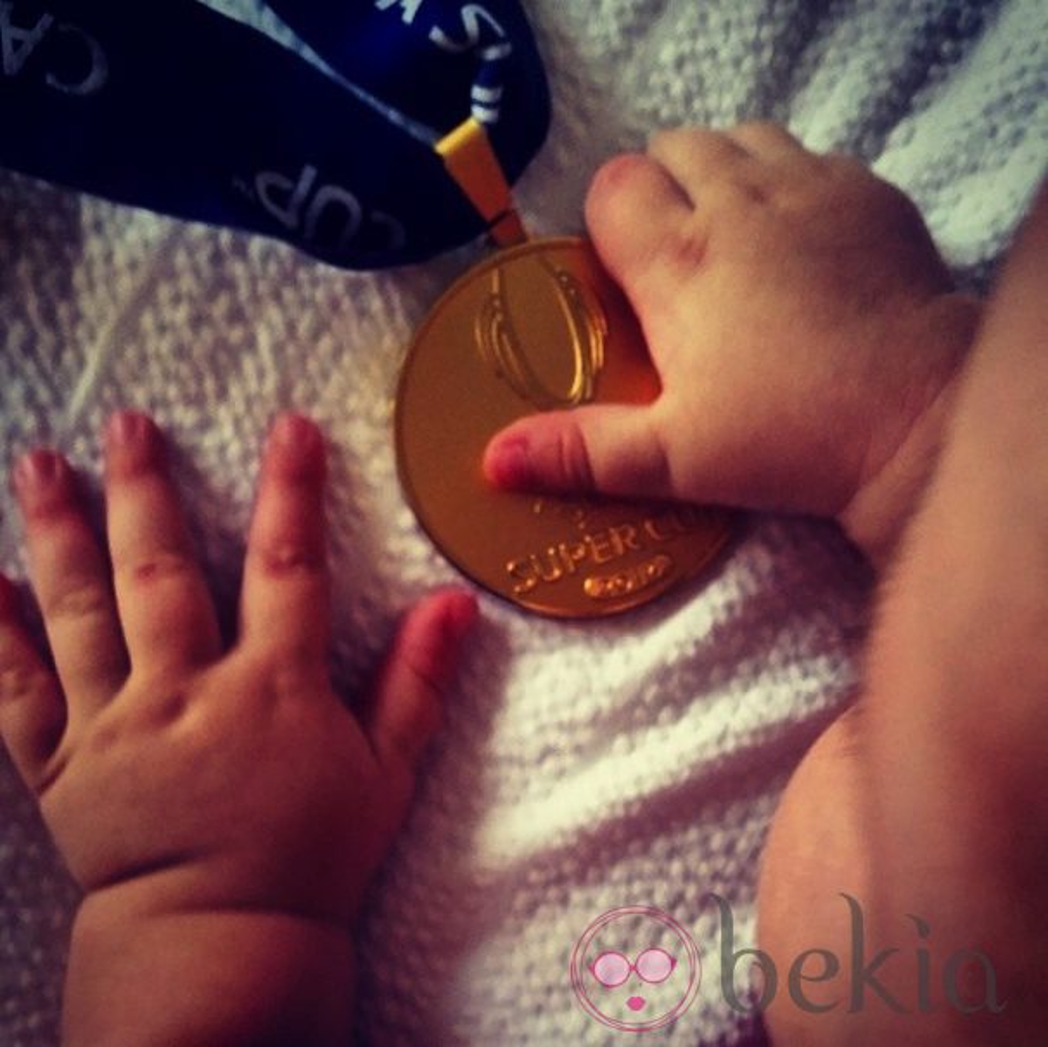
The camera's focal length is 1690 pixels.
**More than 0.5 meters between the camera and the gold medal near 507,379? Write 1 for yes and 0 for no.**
0

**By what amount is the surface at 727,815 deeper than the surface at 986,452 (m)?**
0.072

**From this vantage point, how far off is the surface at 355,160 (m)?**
0.259

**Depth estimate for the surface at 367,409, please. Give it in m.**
0.265

